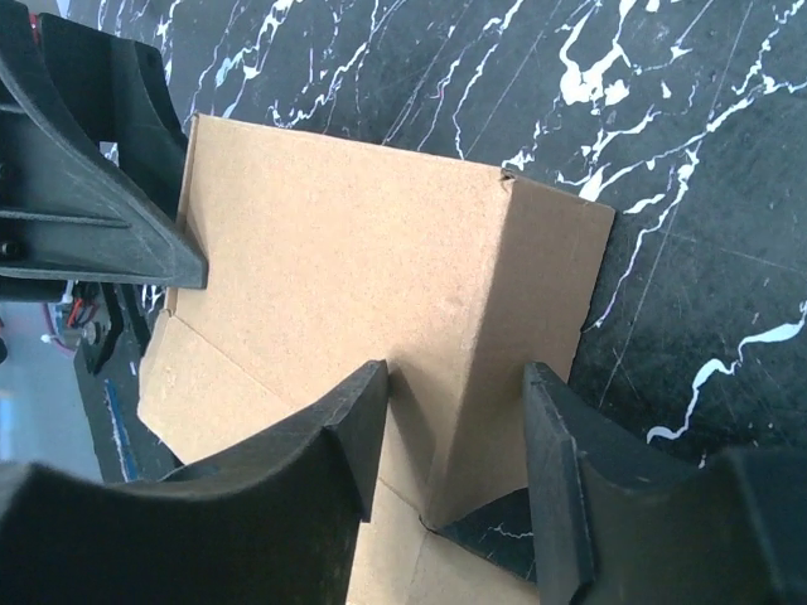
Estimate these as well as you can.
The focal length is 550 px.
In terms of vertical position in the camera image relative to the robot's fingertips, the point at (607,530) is further down.
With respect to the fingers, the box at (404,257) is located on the left.
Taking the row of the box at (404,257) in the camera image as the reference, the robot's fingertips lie below it.
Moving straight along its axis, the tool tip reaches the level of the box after 2 cm.
